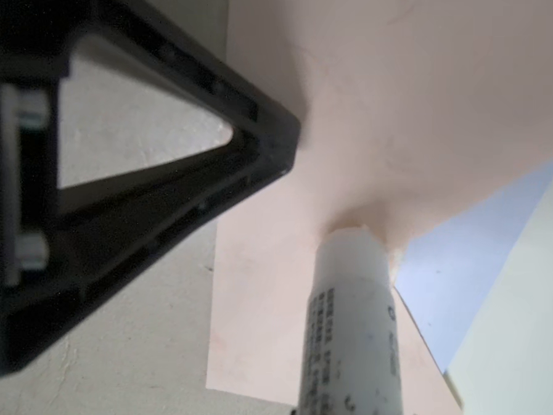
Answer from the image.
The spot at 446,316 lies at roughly 13.9 centimeters from the camera.
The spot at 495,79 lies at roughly 10.1 centimeters from the camera.
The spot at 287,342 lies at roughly 16.3 centimeters from the camera.
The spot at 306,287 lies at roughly 14.7 centimeters from the camera.
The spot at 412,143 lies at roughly 11.4 centimeters from the camera.
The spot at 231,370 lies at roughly 17.9 centimeters from the camera.
